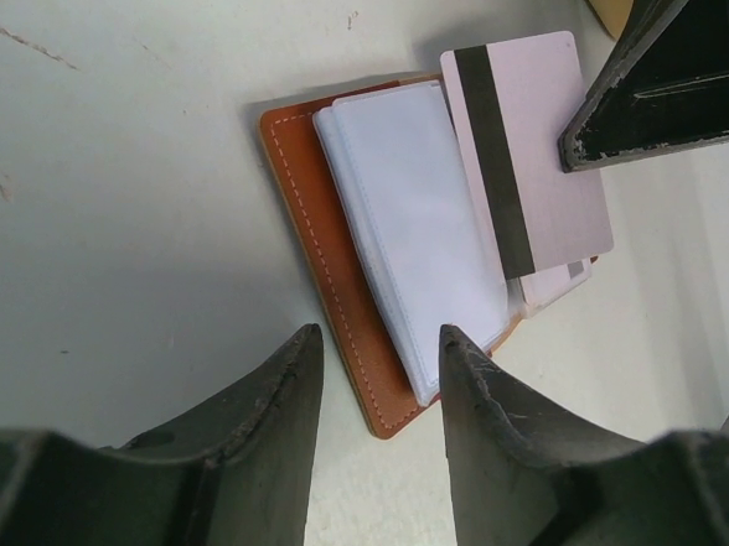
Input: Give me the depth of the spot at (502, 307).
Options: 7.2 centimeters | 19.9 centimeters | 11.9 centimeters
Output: 19.9 centimeters
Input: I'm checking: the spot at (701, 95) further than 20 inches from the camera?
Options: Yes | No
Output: No
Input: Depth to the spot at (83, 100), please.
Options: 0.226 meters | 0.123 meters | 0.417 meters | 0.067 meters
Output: 0.123 meters
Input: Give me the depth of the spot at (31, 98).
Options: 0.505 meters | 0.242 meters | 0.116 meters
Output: 0.116 meters
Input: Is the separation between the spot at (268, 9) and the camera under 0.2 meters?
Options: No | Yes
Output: Yes
